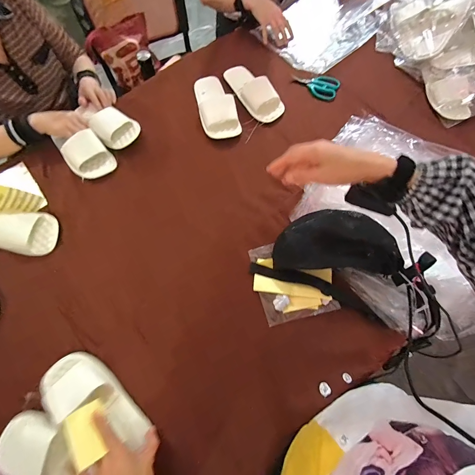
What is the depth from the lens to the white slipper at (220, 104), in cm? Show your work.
Edges: (209, 76), (224, 139)
Real size across the line of sight ≈ 18.5 cm
Apparent size = √((224 − 209)² + (139 − 76)²) = 65 px
Focal length ≈ 270 px
Distance from the camera = focal length × real size ÷ apparent size = 270 × 18.5 ÷ 65 = 76.8 cm
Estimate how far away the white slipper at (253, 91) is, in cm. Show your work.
Edges: (235, 66), (274, 121)
Real size across the line of sight ≈ 19.8 cm
Apparent size = √((274 − 235)² + (121 − 66)²) = 67 px
Distance from the camera = focal length × real size ÷ apparent size = 270 × 19.8 ÷ 67 = 79.8 cm
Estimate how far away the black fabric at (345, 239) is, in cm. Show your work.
Edges: (272, 249), (402, 257)
Real size across the line of sight ≈ 29.5 cm
Apparent size = √((402 − 272)² + (257 − 249)²) = 130 px
Distance from the camera = focal length × real size ÷ apparent size = 270 × 29.5 ÷ 130 = 61.3 cm
